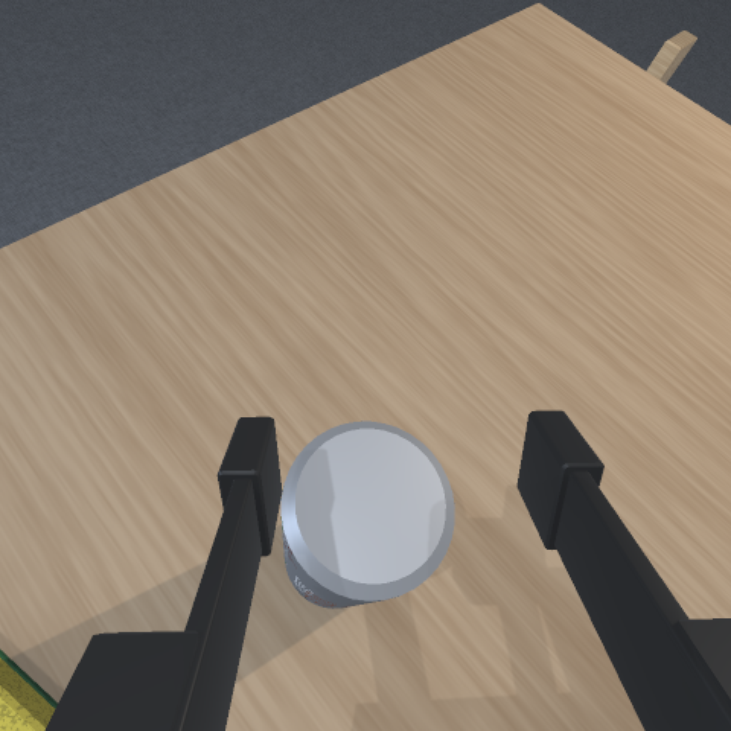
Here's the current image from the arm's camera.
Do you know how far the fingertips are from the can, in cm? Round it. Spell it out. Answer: Four centimetres.
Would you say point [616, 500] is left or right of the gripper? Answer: Right.
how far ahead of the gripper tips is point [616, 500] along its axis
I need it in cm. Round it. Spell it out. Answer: Fourteen centimetres.
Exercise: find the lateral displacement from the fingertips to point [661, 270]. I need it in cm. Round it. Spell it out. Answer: Right by twenty-four centimetres.
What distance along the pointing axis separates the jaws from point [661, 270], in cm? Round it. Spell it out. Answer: Twenty-nine centimetres.
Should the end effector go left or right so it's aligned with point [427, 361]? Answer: Right.
